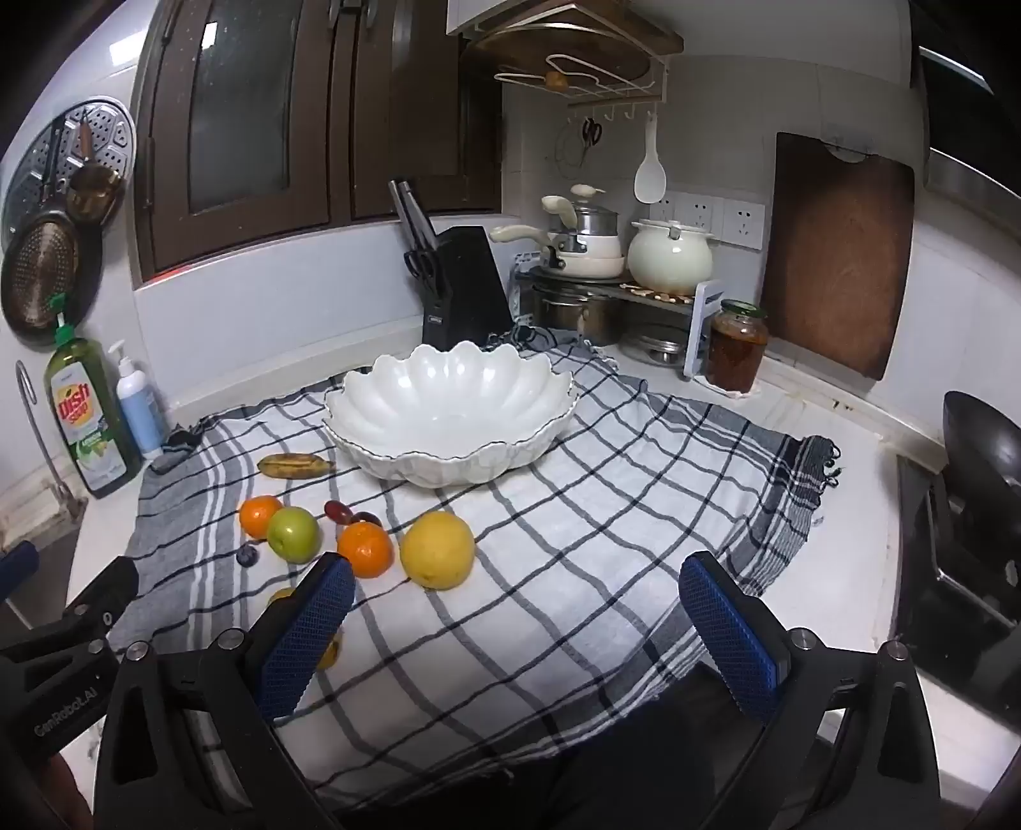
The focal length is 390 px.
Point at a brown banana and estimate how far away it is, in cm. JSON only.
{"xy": [288, 465], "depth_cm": 38.1}
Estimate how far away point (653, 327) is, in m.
0.711
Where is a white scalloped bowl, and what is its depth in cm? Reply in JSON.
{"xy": [466, 413], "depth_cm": 51.0}
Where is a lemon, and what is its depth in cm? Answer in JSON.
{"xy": [438, 548], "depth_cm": 26.5}
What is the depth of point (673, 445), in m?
0.453
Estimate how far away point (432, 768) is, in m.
0.172
